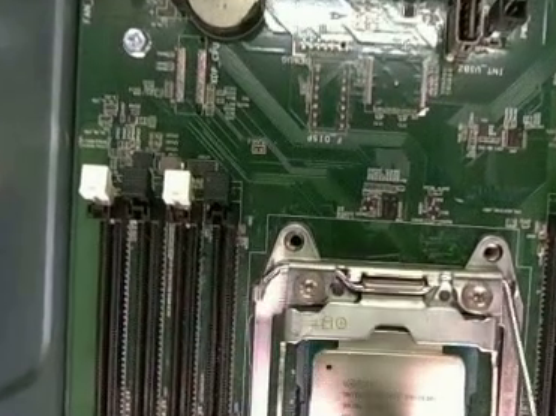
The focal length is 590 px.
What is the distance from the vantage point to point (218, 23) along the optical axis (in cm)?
16.6

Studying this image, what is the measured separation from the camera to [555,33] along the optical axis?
0.163 meters

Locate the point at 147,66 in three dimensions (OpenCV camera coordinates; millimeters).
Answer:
(-36, -39, 173)

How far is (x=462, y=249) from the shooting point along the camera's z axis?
164mm

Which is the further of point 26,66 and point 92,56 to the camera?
point 92,56

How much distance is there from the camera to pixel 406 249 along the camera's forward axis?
0.165 metres

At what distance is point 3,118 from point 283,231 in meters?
0.072

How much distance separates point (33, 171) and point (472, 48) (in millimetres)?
120

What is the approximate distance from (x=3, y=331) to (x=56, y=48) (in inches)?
2.96

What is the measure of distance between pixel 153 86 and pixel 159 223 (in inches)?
1.53

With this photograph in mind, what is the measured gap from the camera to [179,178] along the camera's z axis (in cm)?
15.2

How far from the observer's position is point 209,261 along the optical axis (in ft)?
0.548

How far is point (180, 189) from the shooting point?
15.2cm

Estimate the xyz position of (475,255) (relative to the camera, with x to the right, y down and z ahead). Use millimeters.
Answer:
(56, 13, 162)

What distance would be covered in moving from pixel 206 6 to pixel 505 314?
0.118 metres

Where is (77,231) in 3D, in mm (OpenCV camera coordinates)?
(-55, 7, 171)

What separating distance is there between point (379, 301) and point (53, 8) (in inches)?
4.57

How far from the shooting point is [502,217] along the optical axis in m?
0.163

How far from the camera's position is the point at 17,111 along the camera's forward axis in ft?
0.494
